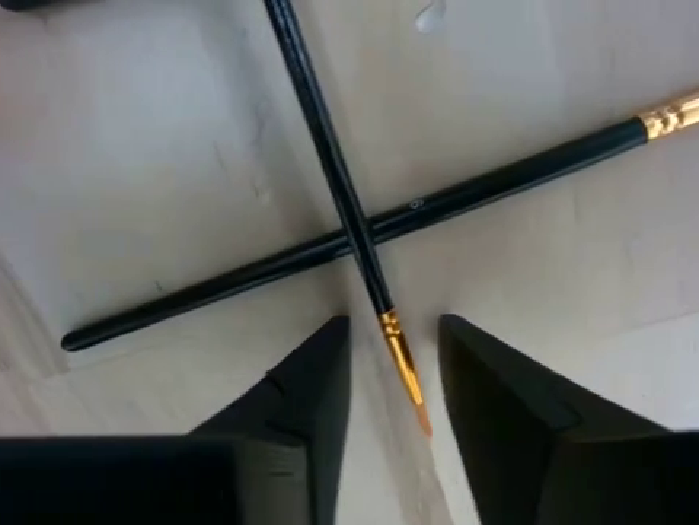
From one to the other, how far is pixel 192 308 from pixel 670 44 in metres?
0.11

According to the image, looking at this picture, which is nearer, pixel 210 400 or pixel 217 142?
pixel 217 142

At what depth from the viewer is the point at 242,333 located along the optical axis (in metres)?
0.11

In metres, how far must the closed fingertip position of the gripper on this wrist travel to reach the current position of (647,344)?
0.06

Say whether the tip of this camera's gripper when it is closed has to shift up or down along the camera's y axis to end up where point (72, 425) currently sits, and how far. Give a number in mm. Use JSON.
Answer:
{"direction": "down", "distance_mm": 22}

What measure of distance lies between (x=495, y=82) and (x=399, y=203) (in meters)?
0.03

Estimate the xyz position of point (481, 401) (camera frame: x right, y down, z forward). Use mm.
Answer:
(22, 23, 80)

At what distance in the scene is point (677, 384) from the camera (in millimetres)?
117

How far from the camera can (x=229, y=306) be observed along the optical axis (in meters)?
0.11

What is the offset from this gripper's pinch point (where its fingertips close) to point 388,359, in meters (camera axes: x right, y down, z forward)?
(-0.004, 0.005, 0.003)

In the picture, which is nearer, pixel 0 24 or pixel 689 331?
pixel 0 24

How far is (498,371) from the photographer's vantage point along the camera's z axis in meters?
0.08

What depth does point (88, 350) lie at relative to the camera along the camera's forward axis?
10.9 centimetres

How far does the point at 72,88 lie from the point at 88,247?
0.103 ft

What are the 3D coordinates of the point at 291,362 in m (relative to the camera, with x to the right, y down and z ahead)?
(-0.010, 0.017, 0.080)

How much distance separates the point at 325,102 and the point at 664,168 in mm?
72

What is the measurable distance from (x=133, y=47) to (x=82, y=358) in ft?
0.23

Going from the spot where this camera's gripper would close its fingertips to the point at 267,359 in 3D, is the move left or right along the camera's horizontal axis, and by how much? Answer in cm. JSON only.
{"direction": "left", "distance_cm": 3.2}

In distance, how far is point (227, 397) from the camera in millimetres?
114

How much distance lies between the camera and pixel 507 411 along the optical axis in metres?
0.07

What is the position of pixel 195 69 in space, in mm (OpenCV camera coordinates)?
(-29, -36, 88)

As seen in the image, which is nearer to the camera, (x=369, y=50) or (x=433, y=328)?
(x=369, y=50)

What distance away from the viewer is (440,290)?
0.347ft

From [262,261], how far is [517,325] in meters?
0.06

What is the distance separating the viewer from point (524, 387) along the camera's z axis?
2.75 inches
